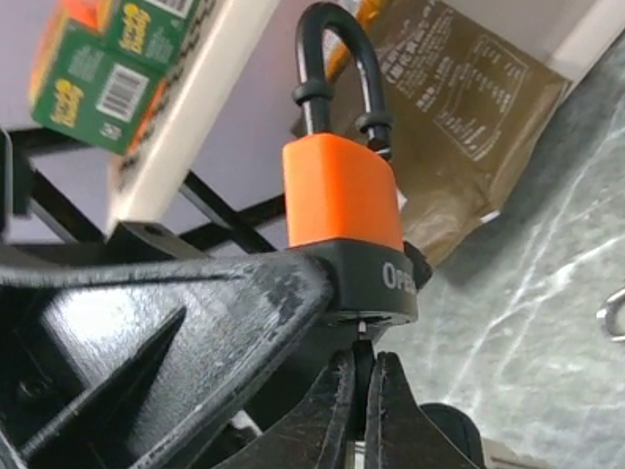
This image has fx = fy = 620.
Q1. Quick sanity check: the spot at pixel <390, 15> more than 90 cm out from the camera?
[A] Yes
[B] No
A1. [B]

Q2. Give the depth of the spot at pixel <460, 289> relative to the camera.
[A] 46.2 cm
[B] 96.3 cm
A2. [A]

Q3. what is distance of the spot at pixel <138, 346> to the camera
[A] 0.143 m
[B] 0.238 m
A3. [A]

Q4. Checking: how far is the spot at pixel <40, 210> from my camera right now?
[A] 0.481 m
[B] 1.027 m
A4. [A]

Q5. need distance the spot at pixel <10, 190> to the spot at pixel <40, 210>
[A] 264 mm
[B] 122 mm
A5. [A]

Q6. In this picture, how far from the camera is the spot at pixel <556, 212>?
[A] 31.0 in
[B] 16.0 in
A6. [B]

